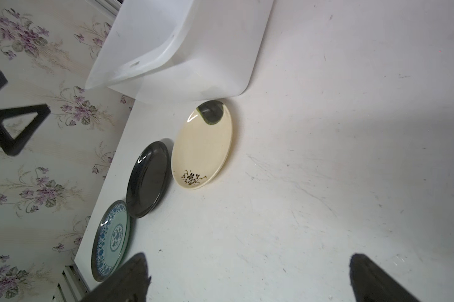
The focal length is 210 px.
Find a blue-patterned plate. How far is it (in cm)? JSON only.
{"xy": [111, 240], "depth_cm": 47.3}
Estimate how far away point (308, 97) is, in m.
0.272
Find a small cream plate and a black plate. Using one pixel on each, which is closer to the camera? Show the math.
Small cream plate: pixel (202, 143), depth: about 37.6 cm
Black plate: pixel (150, 174), depth: about 45.2 cm
Depths: 37.6 < 45.2
Closer to the camera: small cream plate
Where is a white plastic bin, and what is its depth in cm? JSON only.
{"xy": [179, 51], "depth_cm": 25.1}
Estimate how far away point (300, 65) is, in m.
0.297
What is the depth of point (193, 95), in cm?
40.2
